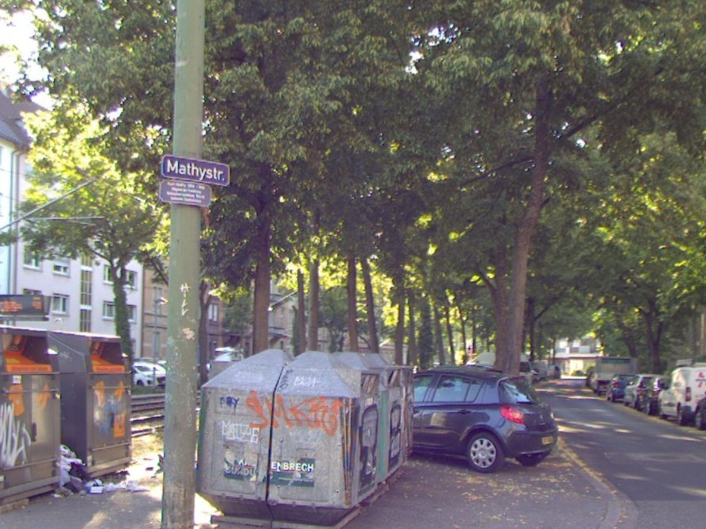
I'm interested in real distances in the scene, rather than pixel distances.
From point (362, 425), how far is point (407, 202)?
16611mm

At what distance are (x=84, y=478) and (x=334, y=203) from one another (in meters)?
13.9

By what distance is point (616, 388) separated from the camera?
38.7 m

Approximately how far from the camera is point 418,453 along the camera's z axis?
1262 centimetres

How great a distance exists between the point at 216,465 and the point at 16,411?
7.99ft

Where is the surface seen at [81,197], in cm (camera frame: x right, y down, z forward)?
(-1150, -272, 3299)

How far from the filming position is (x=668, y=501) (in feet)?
30.0

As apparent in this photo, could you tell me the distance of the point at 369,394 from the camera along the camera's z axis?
26.4 ft

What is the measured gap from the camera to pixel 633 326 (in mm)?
61916

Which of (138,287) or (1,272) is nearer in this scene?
(1,272)

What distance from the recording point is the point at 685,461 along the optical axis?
1322 cm

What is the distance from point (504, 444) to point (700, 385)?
12415 mm

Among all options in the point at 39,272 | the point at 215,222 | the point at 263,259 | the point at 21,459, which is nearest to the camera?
the point at 21,459

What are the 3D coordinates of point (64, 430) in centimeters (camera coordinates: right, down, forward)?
(-357, 195, 935)

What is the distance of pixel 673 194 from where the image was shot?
66.3 feet

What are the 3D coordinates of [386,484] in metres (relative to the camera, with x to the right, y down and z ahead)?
(0.41, 2.61, 9.51)

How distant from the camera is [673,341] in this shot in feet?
215

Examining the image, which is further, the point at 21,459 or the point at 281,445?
the point at 21,459

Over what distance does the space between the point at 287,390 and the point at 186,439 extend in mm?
1050

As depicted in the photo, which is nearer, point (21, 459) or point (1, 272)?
point (21, 459)

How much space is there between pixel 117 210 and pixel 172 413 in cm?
2754

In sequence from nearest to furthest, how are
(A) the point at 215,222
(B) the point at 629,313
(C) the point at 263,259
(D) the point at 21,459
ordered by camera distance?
(D) the point at 21,459 → (A) the point at 215,222 → (C) the point at 263,259 → (B) the point at 629,313

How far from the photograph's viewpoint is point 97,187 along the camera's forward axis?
3241 centimetres
